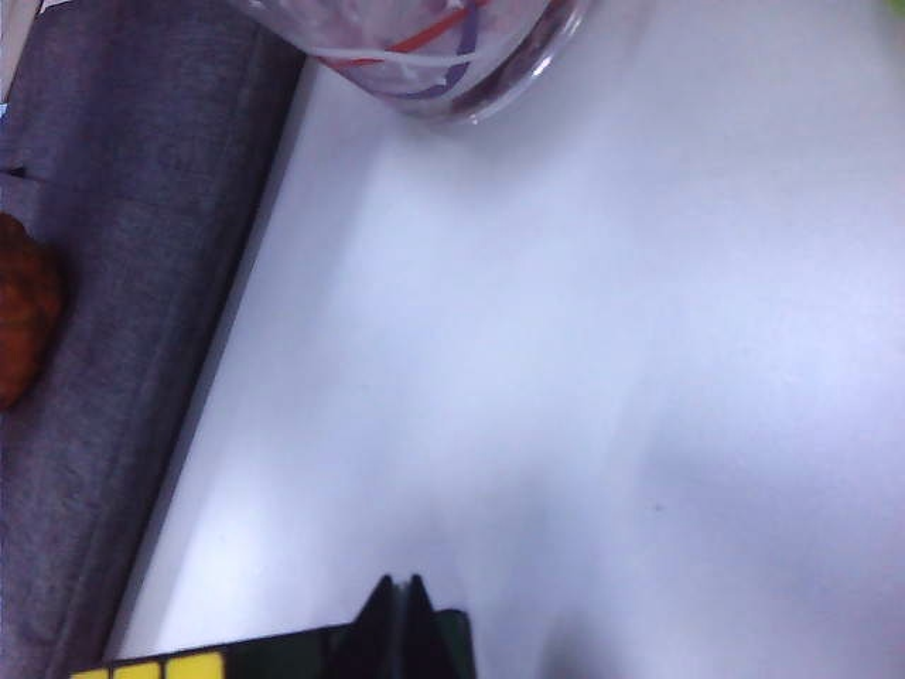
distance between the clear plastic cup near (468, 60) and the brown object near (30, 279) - 21 cm.
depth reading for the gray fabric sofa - 26 cm.
